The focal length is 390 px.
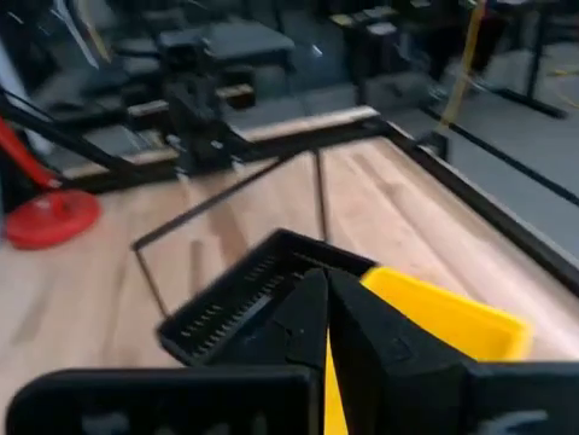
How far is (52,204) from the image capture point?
65.2 centimetres

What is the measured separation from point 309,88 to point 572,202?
2.58m

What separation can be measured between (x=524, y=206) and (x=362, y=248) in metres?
2.02

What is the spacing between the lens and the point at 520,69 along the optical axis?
12.241 feet

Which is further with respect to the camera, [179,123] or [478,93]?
[478,93]

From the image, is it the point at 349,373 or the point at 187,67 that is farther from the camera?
the point at 187,67

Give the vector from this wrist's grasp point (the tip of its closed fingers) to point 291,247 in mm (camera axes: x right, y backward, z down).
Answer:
(-9, -276, 10)

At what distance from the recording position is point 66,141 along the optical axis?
70.9 cm

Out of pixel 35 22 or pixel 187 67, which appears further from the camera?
pixel 35 22

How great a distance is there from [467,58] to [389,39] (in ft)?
2.22

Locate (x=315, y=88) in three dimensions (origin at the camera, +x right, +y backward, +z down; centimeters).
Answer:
(26.5, -398.5, -130.3)

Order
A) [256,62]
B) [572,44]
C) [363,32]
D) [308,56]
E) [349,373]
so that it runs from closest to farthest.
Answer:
[349,373] < [256,62] < [363,32] < [308,56] < [572,44]

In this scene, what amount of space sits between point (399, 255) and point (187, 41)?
0.41 meters

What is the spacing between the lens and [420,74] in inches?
137.99

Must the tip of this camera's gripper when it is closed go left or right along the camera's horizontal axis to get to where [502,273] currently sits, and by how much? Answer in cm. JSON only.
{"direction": "right", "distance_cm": 24.1}

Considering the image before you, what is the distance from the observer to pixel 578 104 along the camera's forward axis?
3138 mm

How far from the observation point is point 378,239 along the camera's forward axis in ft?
1.78

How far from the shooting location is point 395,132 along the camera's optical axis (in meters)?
0.81

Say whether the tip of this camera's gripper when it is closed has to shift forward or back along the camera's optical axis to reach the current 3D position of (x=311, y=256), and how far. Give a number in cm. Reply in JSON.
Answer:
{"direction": "forward", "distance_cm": 26.7}

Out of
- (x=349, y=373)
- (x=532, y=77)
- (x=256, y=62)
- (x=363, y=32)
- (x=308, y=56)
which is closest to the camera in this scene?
(x=349, y=373)

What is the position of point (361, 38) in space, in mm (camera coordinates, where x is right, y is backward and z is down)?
(499, -2719, -1244)

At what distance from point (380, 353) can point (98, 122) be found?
3.914 ft

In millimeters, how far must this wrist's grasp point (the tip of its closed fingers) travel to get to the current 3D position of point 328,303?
26

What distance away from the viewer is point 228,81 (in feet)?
1.90

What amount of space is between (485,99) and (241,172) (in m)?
3.47

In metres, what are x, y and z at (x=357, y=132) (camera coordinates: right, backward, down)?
(0.146, -0.836, -0.181)

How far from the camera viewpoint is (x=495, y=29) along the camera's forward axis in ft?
9.06
